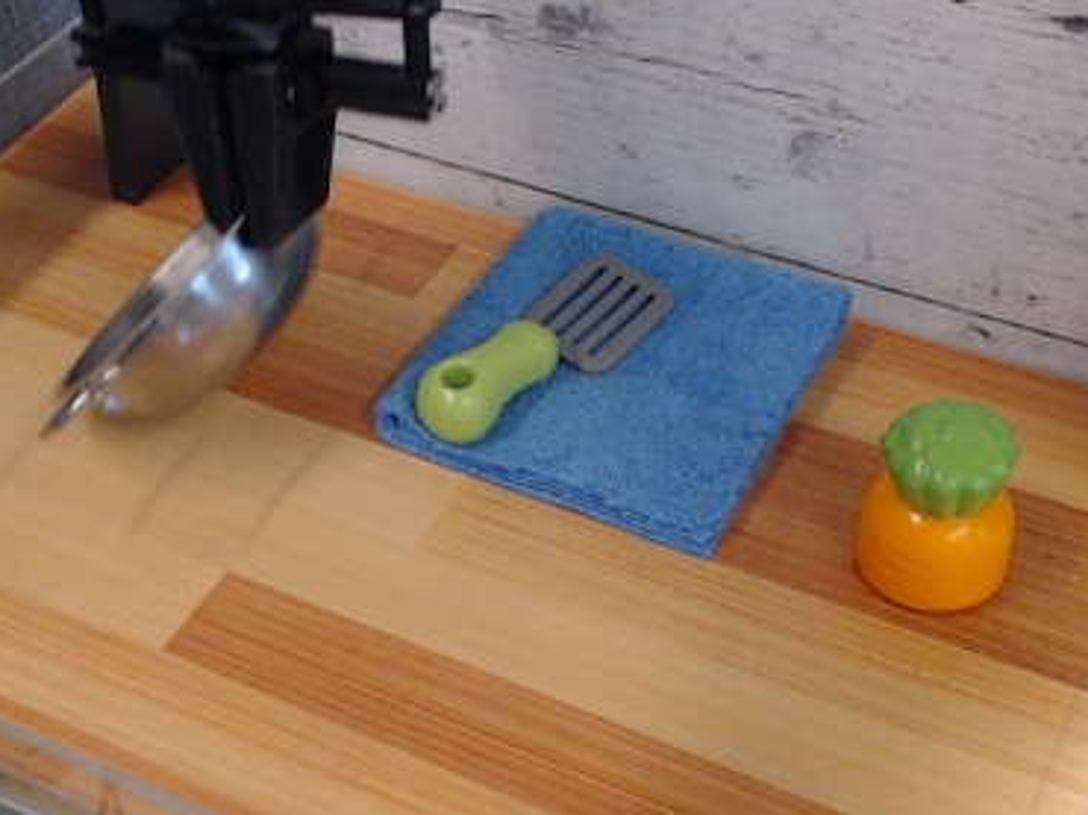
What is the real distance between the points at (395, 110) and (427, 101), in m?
0.009
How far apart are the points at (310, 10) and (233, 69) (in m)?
0.033
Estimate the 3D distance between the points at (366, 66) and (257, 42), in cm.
3.3
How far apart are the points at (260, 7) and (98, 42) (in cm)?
5.7
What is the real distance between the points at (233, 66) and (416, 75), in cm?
4.9
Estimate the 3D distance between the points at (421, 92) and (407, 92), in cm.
0.4
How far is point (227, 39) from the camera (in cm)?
44.6
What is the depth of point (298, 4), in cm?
41.6
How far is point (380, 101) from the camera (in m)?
0.427
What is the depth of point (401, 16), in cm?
41.0
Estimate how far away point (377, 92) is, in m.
0.426
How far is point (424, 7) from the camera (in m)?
0.411
